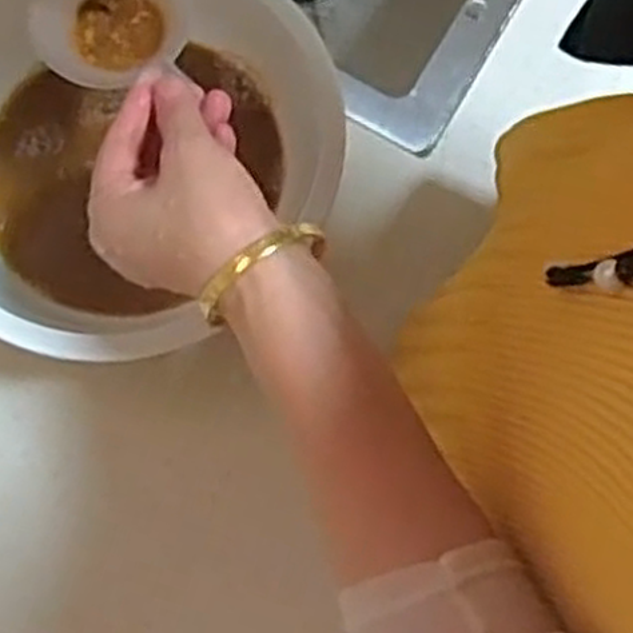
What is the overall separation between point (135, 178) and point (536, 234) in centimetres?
16.4

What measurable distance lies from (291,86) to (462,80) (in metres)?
0.125

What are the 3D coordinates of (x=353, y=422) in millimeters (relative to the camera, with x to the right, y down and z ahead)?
(13, 36, 359)

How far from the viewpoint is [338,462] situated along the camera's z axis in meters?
0.353

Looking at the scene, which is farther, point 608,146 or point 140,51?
point 140,51

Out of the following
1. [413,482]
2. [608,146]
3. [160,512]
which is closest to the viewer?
[413,482]

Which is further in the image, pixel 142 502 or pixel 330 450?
pixel 142 502

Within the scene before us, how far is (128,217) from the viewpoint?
0.397 meters

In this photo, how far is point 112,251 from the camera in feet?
1.314

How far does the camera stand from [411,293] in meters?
0.567

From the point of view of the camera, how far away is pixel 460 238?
57.6cm

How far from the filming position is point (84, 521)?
1.768 ft

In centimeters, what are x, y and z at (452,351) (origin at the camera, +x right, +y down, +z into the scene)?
(5.8, 1.4, 44.1)

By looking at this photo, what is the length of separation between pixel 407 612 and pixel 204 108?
0.220 metres

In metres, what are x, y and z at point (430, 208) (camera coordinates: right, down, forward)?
(0.064, -0.061, 0.576)

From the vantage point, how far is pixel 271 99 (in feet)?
1.811

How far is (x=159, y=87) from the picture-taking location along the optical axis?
1.426 ft

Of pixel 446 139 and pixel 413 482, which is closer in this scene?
pixel 413 482

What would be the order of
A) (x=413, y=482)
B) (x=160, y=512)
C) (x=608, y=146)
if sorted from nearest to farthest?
(x=413, y=482), (x=608, y=146), (x=160, y=512)

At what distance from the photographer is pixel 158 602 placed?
1.749 feet

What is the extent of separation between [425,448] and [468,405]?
5.7cm

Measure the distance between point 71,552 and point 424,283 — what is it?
234mm

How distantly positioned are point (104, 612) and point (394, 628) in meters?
0.247
